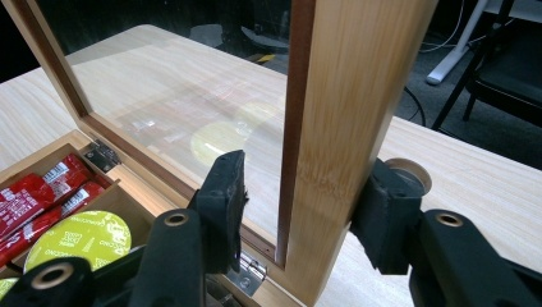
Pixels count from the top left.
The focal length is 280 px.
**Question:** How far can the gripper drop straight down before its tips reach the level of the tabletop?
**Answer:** 0.140 m

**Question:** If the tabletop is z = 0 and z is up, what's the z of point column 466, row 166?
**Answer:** 0.000 m

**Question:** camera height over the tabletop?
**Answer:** 0.228 m

